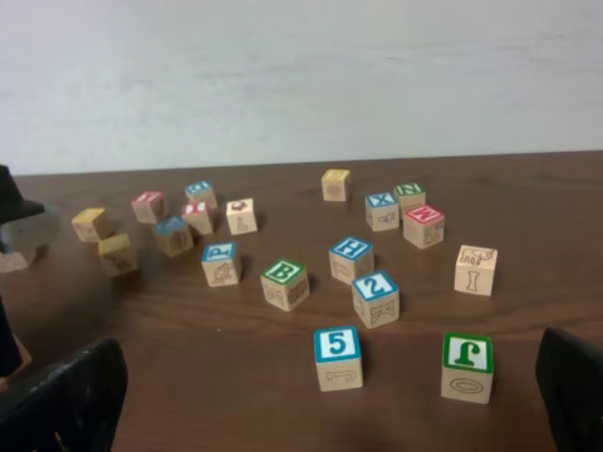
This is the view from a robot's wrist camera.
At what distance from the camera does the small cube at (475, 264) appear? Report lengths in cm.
Roughly 33.1 cm from the viewpoint.
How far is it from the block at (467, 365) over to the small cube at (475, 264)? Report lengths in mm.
I get 104 mm.
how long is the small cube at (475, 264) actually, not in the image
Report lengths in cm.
Maybe 3.9 cm.
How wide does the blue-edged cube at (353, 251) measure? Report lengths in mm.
About 39 mm.
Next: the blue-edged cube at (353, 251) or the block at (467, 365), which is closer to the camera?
The block sits closer.
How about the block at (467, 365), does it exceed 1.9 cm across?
Yes
